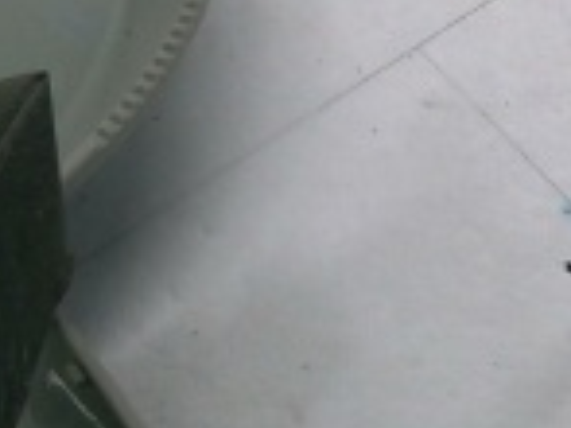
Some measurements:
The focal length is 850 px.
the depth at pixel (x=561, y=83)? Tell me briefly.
Estimated at 16 centimeters.
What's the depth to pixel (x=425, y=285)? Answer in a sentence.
I'd estimate 14 centimeters.
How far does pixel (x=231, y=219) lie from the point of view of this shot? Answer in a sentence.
The camera is 15 centimeters from pixel (x=231, y=219).
